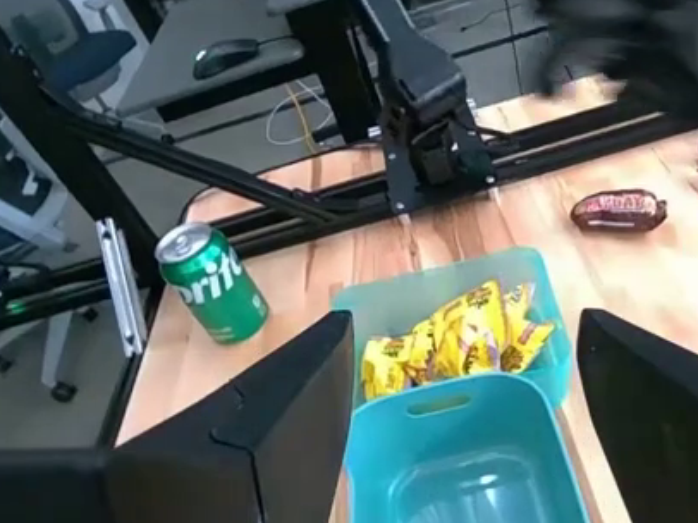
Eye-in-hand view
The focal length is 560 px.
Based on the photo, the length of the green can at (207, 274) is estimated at 0.13 meters.
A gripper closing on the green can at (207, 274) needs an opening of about 0.06 meters.
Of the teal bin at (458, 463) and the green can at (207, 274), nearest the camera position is the teal bin.
